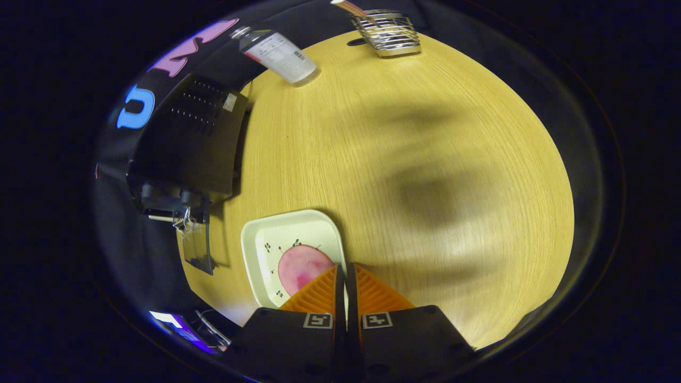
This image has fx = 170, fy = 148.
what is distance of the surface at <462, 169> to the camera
around 11.1 cm

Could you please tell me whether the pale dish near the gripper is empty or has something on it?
It has a round pink item resting on it.

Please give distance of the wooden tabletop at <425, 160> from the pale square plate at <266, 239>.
around 19.7 cm

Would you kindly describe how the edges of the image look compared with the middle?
The edges are dark and curved, as with a fisheye lens, while the middle is brightly lit.

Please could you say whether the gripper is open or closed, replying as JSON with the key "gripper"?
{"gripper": "closed"}

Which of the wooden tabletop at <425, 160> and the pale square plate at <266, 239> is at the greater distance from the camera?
the pale square plate

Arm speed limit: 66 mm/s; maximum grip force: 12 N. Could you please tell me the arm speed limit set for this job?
66 mm/s

